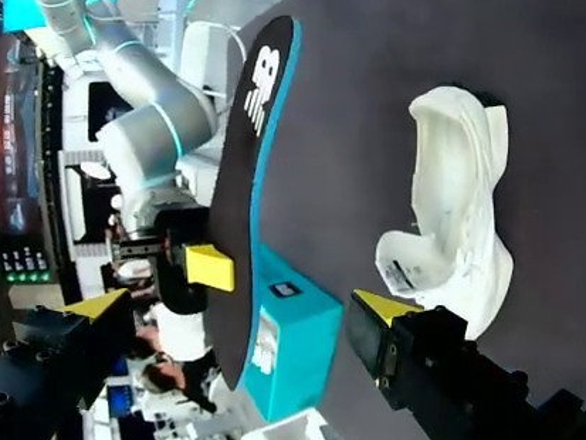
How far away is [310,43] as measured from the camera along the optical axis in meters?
0.54

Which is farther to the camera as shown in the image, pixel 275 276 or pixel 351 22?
pixel 275 276

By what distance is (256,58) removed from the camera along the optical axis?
17.3 cm

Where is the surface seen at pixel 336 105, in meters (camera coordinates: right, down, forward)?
(0.084, -0.202, 0.511)

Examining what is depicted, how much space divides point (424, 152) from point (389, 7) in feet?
0.84

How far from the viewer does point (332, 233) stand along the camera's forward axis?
570mm

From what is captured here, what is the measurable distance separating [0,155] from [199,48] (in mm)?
5552

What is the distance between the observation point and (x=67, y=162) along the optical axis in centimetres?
470.9

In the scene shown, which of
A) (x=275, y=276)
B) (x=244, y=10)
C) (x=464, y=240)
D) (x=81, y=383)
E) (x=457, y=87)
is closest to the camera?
(x=81, y=383)

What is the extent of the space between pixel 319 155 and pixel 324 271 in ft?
0.76

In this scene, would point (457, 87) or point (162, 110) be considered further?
point (162, 110)

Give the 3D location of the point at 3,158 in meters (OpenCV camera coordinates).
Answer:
(-5.547, -1.010, 3.694)

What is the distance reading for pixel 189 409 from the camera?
14.897ft

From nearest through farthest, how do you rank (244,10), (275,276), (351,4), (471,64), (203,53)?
(471,64) → (351,4) → (275,276) → (203,53) → (244,10)

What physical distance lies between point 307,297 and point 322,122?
33.8 cm

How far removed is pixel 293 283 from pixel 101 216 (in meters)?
6.29

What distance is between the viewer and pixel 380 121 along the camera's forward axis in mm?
434

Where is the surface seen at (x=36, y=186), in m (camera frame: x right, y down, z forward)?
(-5.034, -0.502, 4.321)

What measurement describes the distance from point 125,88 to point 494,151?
20.70 inches

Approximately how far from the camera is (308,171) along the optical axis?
24.20 inches

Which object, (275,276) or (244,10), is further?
(244,10)

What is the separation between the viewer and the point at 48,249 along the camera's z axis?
4.79m

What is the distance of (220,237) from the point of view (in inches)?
8.00
